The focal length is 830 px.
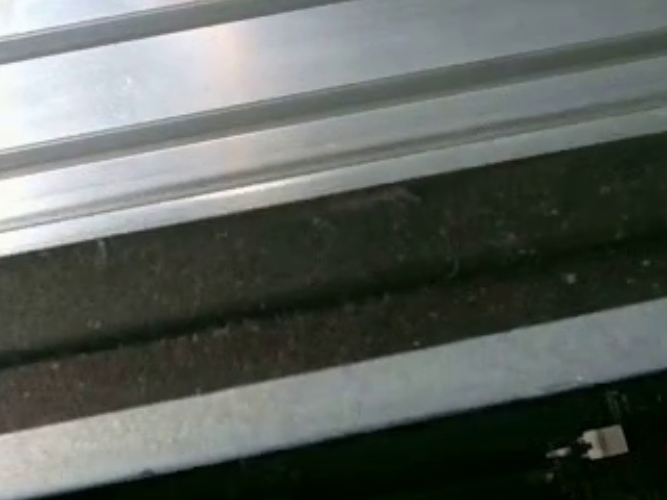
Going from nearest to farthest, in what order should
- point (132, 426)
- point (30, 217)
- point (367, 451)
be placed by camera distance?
point (132, 426) → point (367, 451) → point (30, 217)

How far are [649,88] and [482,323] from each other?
9.21 inches

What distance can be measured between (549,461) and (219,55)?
0.16 metres

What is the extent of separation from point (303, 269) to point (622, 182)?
0.087ft

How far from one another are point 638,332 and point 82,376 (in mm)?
43

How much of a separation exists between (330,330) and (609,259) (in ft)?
0.08

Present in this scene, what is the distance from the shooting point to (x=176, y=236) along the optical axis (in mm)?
63

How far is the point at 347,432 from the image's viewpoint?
0.06 metres

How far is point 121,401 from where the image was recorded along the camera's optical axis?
61 mm

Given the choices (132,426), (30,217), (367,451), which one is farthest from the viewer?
(30,217)

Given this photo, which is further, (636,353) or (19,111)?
(19,111)

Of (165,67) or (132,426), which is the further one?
(165,67)

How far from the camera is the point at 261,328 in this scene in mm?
64

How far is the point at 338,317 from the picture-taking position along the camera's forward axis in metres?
0.06

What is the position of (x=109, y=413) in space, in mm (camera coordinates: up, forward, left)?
(-12, 61, 17)

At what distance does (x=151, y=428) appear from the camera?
2.40 inches

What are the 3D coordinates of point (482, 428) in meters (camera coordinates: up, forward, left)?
(-0.044, 0.205, -0.036)

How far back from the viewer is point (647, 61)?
0.28 metres

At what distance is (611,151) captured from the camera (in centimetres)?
6.8

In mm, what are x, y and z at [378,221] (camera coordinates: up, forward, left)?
(2, 65, -3)

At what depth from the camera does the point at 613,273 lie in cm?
6.7

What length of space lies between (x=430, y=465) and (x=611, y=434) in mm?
43

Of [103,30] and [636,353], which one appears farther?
[103,30]
